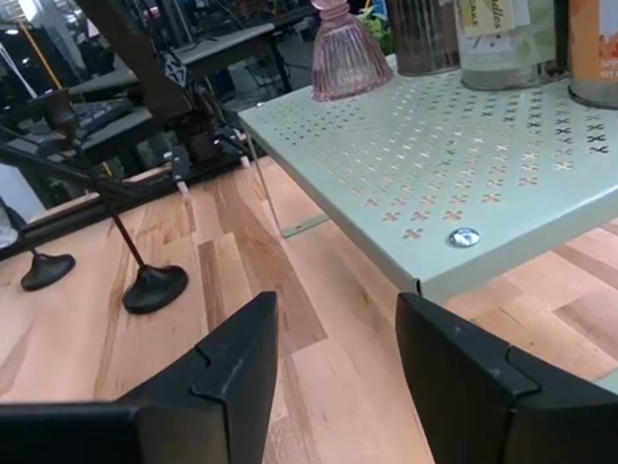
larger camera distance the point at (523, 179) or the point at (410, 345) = the point at (523, 179)
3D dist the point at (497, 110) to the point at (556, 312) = 13.9cm
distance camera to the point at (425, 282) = 12.9cm
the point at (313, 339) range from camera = 31.7cm
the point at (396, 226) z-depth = 15.7cm
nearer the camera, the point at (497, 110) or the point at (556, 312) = the point at (497, 110)
